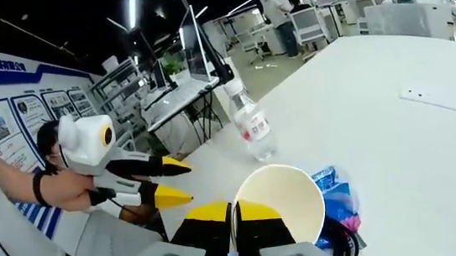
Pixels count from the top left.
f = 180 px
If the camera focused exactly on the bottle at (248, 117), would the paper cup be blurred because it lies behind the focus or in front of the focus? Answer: In front of the focus.
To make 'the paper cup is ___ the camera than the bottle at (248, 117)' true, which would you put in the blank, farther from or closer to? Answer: Closer to.
